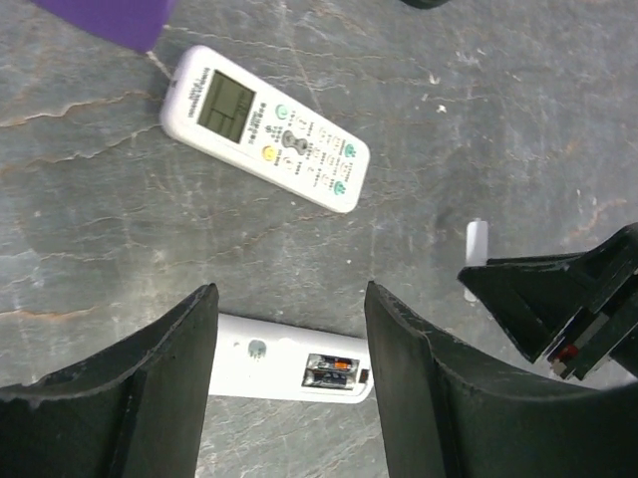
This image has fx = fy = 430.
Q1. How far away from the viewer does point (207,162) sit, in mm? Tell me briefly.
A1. Maybe 239 millimeters.

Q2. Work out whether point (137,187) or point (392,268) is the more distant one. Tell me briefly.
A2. Probably point (392,268).

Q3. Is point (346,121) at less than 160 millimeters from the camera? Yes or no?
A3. No.

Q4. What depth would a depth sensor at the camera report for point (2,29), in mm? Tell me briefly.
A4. Approximately 177 millimeters.

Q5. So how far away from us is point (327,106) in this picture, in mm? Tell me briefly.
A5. Roughly 287 millimeters.

